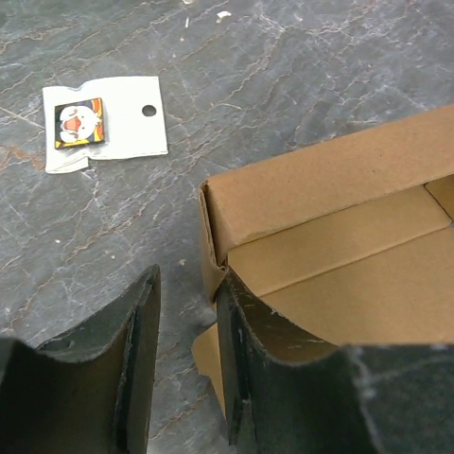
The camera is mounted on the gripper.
Could a small leftward step, from the camera's view, help line the gripper up with the white plastic packet at [108, 118]?
1) yes
2) no
Answer: 1
Were the white plastic packet at [108, 118] dragged directly away from the gripper, would it drift left or right in this view?
1) right
2) left
Answer: 2
